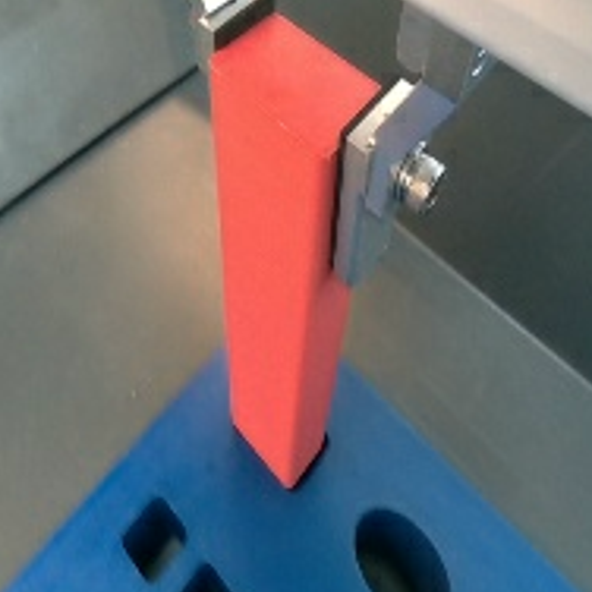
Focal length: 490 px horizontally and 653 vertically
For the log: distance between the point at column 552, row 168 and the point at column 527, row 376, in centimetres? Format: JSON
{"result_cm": 9.9}
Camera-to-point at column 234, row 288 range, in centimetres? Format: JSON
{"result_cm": 16.5}
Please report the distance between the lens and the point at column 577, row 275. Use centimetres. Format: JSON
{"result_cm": 30.5}
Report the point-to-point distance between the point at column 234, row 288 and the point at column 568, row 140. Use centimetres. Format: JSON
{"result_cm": 22.0}
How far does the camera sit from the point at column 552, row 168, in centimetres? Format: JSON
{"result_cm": 29.4}
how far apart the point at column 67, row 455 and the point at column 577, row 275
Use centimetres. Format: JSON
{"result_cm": 31.6}
